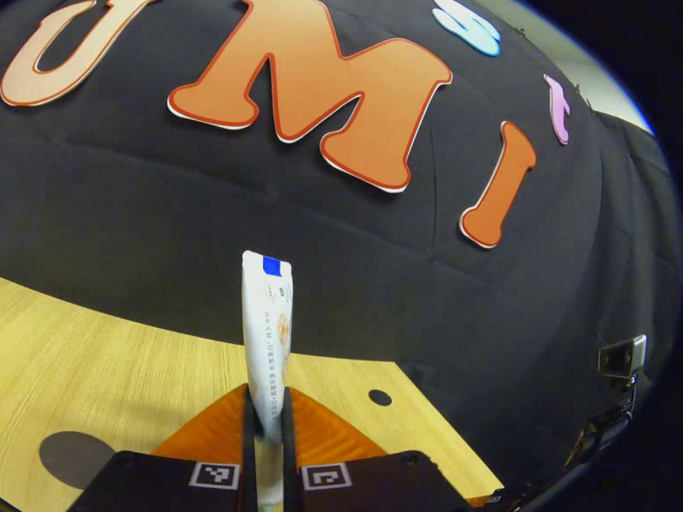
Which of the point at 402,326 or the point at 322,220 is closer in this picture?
the point at 322,220

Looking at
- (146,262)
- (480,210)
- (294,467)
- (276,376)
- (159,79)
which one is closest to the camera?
(294,467)

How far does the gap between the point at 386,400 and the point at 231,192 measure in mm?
484

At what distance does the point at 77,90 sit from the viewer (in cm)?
17.4

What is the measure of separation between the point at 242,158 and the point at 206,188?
6.4 cm

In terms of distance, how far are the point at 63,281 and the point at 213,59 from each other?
0.439 metres

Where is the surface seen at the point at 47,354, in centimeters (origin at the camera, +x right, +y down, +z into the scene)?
(-37.0, 15.0, 18.4)

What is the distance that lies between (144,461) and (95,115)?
41.1 centimetres

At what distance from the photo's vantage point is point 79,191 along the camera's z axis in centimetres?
23.8

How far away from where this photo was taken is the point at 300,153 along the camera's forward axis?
1.114 ft

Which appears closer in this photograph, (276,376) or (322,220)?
(276,376)

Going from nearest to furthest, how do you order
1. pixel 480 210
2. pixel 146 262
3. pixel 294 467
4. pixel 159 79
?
pixel 294 467 < pixel 159 79 < pixel 146 262 < pixel 480 210

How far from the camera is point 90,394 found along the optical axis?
18.6cm

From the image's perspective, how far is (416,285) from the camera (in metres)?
0.509

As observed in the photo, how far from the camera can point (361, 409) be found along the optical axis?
16.22 inches

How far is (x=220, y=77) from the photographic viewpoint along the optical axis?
0.834ft

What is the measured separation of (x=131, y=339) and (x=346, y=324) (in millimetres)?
371

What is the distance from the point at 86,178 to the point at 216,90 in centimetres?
21.8

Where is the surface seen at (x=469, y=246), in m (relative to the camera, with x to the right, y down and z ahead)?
(0.254, -0.022, 0.505)

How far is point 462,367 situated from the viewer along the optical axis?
623 millimetres

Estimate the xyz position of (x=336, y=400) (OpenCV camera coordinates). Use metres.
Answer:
(0.007, 0.271, 0.411)

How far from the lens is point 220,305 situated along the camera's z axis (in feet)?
1.297
